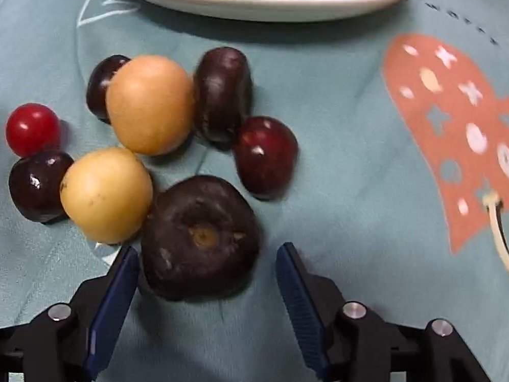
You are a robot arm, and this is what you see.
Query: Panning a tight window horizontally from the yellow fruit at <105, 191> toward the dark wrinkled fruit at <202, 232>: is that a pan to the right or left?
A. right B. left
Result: A.
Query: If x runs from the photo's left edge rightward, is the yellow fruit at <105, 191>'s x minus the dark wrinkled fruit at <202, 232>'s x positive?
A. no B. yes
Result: A.
